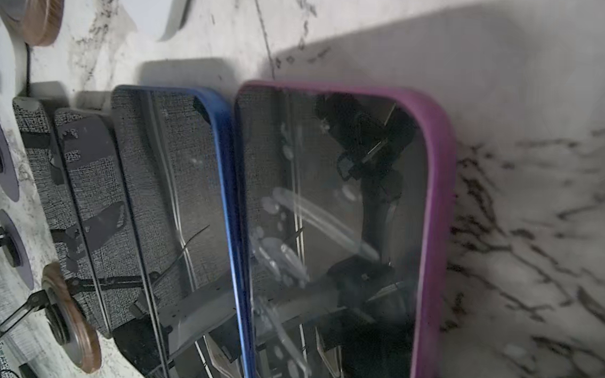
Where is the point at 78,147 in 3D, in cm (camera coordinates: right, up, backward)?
(-10.9, 1.8, -19.2)

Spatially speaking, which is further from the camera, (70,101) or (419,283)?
(70,101)

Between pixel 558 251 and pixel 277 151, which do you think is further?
pixel 277 151

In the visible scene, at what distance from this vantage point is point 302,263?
0.096m

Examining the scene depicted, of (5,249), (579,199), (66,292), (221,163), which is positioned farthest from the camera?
(5,249)

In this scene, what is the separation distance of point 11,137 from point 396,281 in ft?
1.152

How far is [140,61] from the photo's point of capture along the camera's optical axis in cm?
15.2

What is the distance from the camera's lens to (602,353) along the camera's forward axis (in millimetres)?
62

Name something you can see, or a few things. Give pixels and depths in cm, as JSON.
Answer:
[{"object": "purple phone", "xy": [341, 230], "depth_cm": 8.2}, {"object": "blue-edged phone", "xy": [180, 207], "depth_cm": 13.7}]

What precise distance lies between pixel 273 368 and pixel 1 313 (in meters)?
0.755

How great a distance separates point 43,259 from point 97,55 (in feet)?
0.830

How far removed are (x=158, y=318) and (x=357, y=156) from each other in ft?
0.491

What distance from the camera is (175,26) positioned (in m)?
0.125

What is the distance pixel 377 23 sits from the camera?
0.080 metres

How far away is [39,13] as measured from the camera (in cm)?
19.0

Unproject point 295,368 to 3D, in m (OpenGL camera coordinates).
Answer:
(-0.002, -0.052, -0.110)

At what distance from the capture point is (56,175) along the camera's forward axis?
22.6cm

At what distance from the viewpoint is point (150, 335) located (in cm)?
19.6
